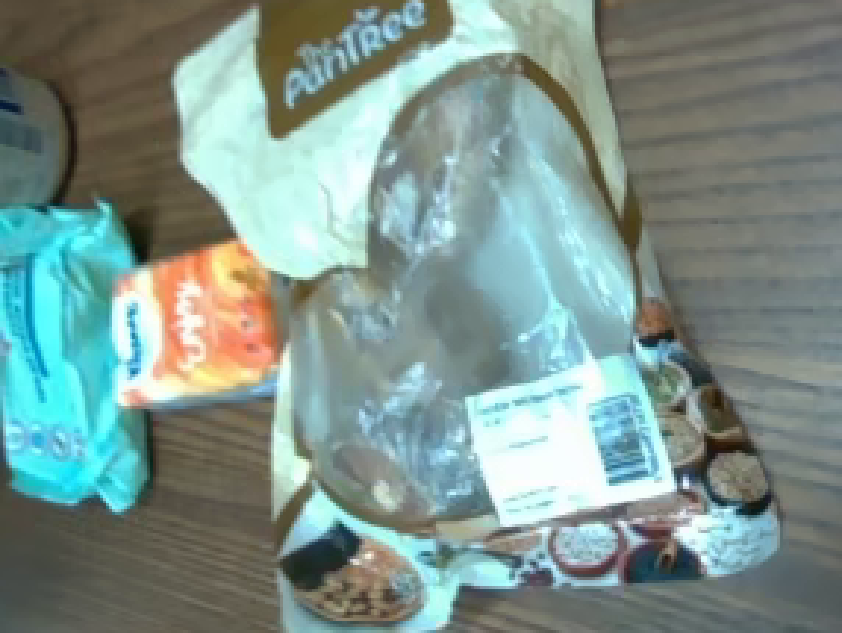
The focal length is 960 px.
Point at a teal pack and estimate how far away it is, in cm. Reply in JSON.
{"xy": [60, 251], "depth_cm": 36.1}
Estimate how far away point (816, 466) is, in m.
0.26
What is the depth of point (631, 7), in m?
0.28
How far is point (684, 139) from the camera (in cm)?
27.4
